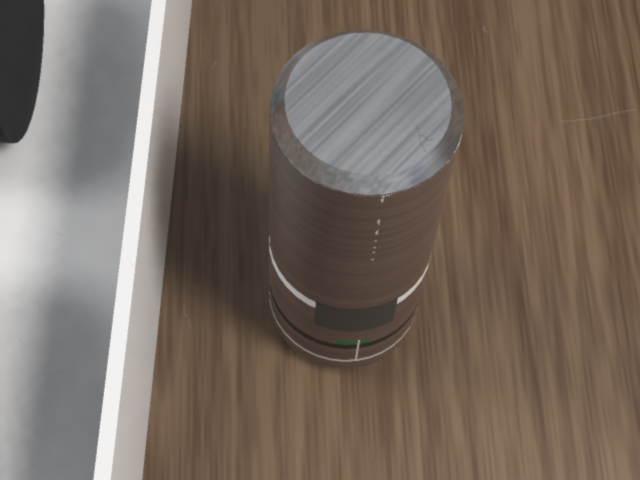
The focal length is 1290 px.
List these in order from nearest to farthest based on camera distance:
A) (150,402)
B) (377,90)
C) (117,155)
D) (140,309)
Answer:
1. (377,90)
2. (140,309)
3. (150,402)
4. (117,155)

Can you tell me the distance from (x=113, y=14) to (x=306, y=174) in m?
0.206

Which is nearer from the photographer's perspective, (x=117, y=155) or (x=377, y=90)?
(x=377, y=90)

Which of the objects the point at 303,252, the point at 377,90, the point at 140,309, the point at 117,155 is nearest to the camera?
the point at 377,90

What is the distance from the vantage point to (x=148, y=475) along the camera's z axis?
1.426 feet

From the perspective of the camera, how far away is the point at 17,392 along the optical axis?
0.443 meters

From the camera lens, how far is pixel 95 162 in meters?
0.485

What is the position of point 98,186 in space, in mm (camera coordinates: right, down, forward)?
(-83, -20, 480)

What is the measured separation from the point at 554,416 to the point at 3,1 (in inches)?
9.31

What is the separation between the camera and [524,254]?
18.79 inches

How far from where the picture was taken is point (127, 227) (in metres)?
0.392

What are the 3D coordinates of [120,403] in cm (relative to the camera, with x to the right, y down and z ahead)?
(-5.7, 4.7, 37.0)

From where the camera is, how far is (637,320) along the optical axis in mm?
467

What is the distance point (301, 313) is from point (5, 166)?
138 millimetres

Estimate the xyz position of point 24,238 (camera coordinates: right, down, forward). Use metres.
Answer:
(-0.108, -0.001, 0.469)

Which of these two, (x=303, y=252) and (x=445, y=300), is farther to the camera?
(x=445, y=300)

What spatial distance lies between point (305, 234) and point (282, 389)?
9.7 cm

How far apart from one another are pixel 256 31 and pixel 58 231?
11.7cm

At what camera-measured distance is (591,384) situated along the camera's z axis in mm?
455

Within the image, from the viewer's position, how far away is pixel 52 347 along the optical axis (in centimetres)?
45.1

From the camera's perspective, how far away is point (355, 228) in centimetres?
35.5

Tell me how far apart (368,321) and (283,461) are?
61 mm
